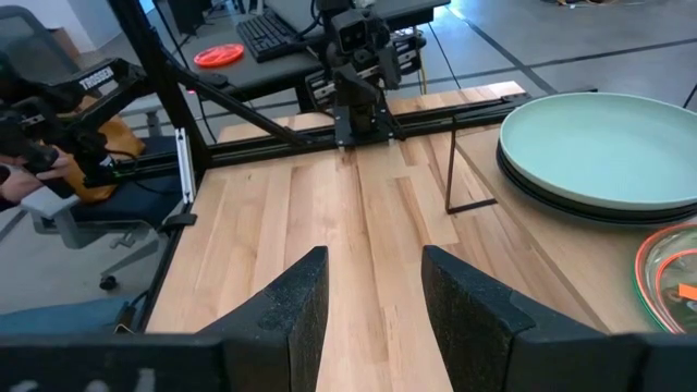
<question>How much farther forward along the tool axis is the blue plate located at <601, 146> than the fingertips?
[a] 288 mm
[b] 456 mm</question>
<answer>[a]</answer>
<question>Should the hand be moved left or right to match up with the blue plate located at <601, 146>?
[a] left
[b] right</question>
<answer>[b]</answer>
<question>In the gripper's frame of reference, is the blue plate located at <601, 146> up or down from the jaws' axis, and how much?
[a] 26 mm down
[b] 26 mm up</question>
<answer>[a]</answer>
